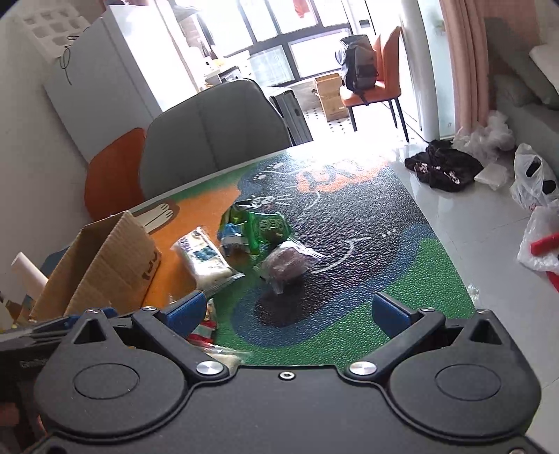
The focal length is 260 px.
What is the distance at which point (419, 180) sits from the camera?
1445 mm

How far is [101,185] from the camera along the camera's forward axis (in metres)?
0.897

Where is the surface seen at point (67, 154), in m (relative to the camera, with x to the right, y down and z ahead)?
(-1.055, -0.371, 0.886)

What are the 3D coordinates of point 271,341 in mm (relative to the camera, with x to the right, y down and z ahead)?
(-15, 103, 232)

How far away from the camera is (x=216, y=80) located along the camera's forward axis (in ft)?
5.086

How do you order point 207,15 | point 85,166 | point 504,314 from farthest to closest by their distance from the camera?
1. point 207,15
2. point 85,166
3. point 504,314

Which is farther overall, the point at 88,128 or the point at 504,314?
the point at 88,128

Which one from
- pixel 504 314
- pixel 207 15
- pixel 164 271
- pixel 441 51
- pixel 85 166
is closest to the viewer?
pixel 164 271

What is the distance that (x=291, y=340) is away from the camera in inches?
8.90

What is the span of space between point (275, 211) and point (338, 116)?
2.389m

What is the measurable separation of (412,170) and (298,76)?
2054 millimetres

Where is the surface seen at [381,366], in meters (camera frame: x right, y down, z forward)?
(0.024, 0.034, 0.057)

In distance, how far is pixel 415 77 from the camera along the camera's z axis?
4.561 ft

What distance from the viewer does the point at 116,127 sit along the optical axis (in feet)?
2.909

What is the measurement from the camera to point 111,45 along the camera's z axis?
2.103ft

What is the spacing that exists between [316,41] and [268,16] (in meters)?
0.638

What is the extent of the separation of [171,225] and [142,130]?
62.9cm

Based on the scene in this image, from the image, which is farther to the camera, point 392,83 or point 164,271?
point 392,83

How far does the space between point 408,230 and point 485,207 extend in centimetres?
127.3

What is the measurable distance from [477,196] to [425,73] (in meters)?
0.860

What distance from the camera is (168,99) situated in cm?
92.5

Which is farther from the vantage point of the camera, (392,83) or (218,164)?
(392,83)

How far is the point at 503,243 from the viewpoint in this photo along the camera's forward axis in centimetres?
93.1
